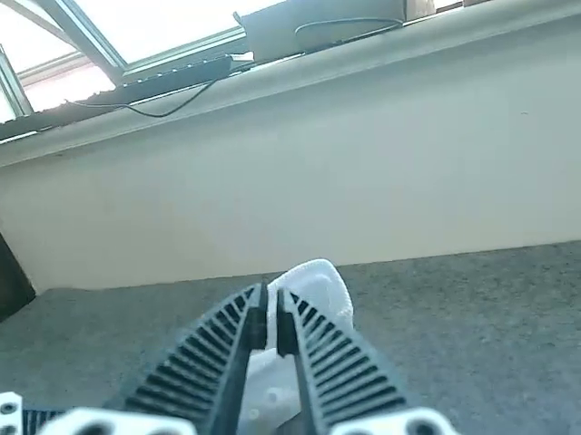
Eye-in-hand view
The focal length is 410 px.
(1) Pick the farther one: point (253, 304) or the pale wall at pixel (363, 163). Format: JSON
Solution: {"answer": "pale wall at pixel (363, 163)"}
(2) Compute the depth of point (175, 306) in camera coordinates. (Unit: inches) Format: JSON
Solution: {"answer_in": 22.7}
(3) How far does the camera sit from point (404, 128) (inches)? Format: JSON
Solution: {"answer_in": 20.2}
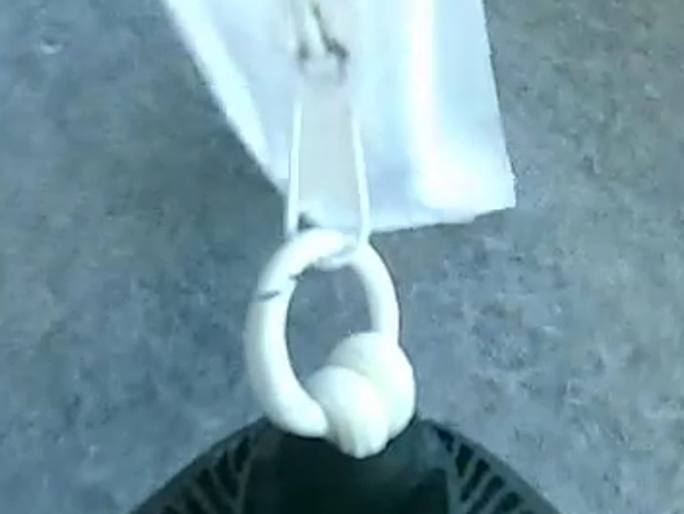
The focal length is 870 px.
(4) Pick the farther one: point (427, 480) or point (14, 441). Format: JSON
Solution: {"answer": "point (14, 441)"}
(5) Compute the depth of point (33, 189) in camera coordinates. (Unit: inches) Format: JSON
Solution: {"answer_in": 9.8}
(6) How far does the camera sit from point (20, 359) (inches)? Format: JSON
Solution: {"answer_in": 8.8}
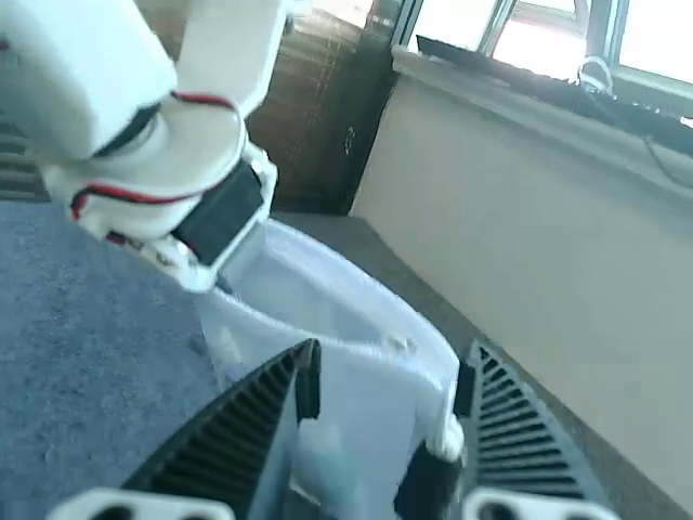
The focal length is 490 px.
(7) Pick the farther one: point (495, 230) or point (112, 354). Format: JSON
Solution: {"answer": "point (495, 230)"}
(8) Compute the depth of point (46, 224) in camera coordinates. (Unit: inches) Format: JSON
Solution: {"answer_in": 19.0}
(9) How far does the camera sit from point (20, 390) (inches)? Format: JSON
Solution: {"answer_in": 12.5}
